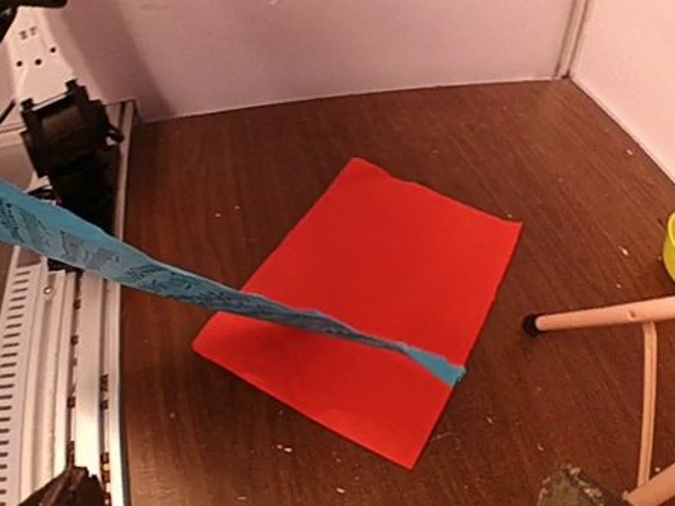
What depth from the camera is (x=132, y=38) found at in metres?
0.615

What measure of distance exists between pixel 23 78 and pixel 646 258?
670 millimetres

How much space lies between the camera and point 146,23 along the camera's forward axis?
1.983 ft

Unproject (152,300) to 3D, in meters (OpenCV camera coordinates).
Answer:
(-0.171, 0.046, 0.456)

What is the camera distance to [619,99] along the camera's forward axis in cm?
71.6

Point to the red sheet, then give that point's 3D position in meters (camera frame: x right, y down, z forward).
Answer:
(373,299), at (0.033, 0.042, 0.468)

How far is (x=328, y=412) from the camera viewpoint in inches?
15.36

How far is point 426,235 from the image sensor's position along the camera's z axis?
0.523 metres

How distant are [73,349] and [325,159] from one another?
0.351 m

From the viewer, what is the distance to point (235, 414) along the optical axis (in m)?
0.388

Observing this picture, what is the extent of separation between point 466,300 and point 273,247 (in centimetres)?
19.3

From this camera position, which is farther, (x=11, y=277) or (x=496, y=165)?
(x=496, y=165)

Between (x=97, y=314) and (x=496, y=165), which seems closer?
(x=97, y=314)

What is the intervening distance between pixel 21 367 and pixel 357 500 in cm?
30.9

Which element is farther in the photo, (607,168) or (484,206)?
(607,168)

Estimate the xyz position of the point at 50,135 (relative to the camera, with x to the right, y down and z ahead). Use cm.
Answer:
(-26.5, -10.7, 41.7)

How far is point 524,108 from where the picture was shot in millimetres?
706

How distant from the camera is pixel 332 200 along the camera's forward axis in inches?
21.76
